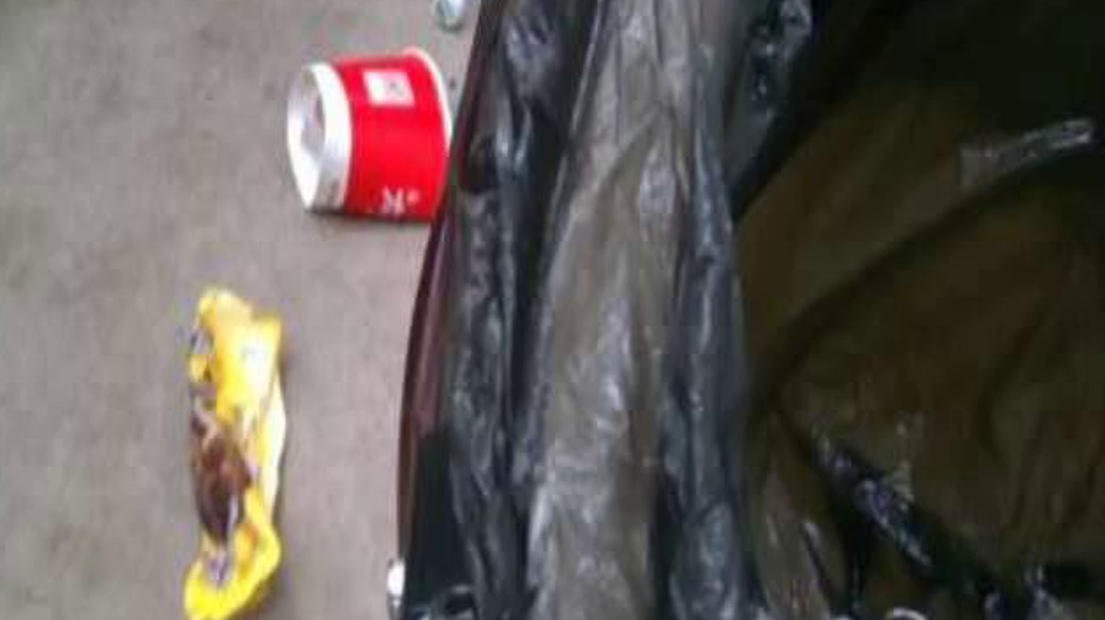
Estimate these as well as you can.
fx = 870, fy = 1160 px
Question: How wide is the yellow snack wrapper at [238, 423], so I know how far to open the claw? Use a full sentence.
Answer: The width of the yellow snack wrapper at [238, 423] is 54 millimeters.

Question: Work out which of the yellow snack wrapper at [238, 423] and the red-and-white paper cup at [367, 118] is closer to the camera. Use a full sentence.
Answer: Of the yellow snack wrapper at [238, 423] and the red-and-white paper cup at [367, 118], nearest the camera position is the yellow snack wrapper.

